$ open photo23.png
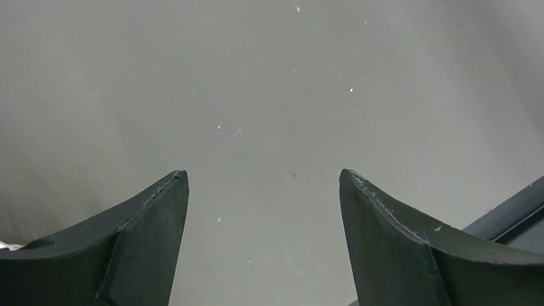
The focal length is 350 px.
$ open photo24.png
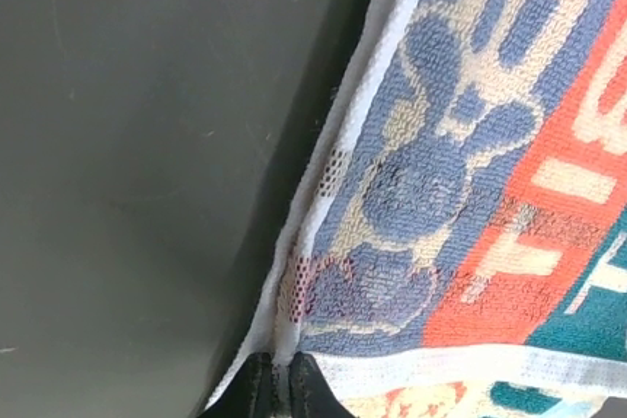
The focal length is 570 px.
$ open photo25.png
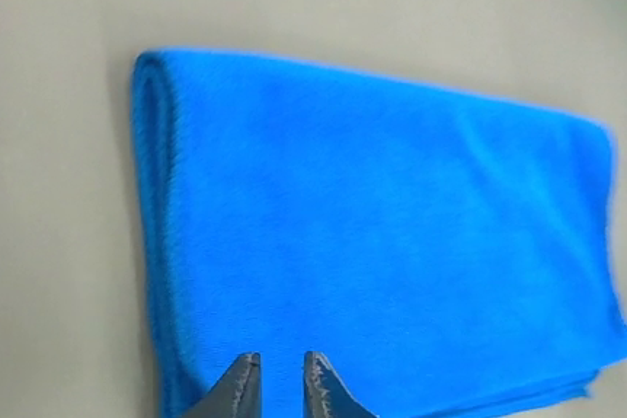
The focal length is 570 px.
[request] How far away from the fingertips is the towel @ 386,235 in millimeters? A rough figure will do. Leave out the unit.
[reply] 139
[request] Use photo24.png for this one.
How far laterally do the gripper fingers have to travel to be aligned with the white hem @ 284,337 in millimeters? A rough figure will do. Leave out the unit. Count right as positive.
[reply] 1
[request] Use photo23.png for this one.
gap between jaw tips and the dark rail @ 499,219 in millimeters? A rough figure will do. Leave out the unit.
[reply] 375
